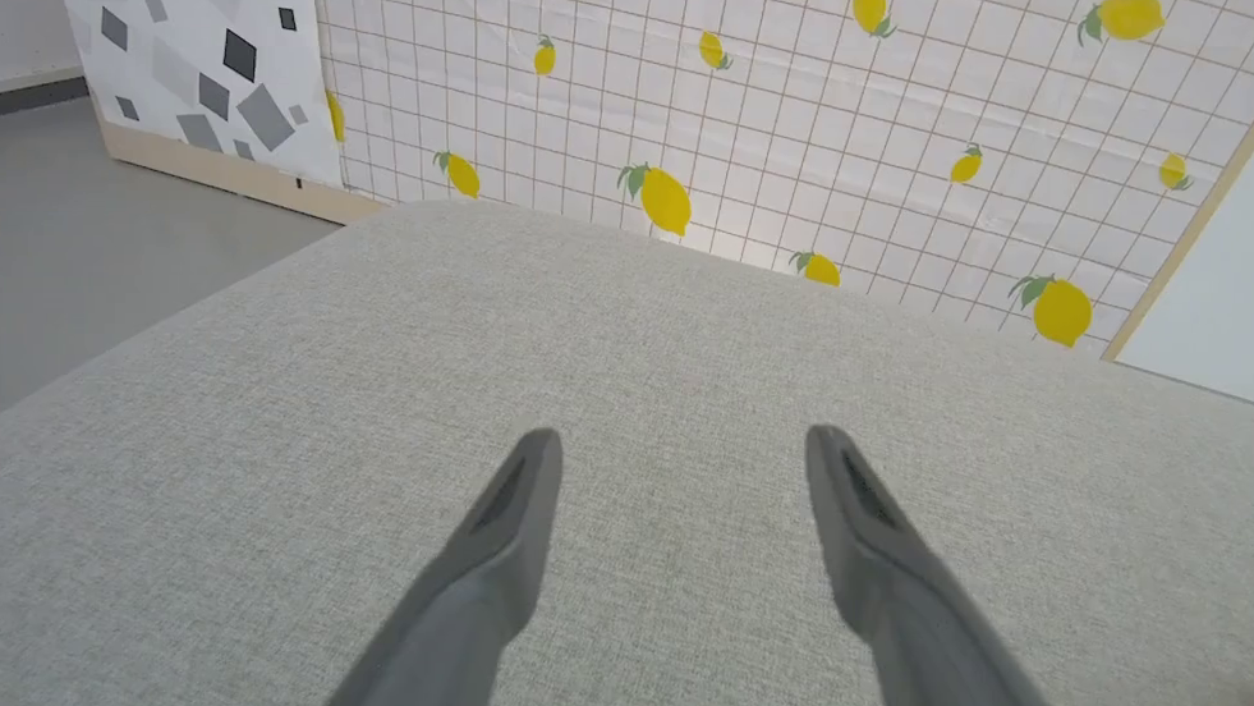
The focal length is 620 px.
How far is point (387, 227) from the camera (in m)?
0.42
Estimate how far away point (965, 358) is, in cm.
37.0
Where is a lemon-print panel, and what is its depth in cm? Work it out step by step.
Location: (738, 120)
Edge pixels: (341, 156), (1232, 156)
Span in pixels = 1232 - 341 = 891 px
Actual span ~ 128.8 cm
Distance = focal length * actual span / span in pixels = 620 * 128.8 / 891 = 89.6 cm
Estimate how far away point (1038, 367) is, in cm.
37.8
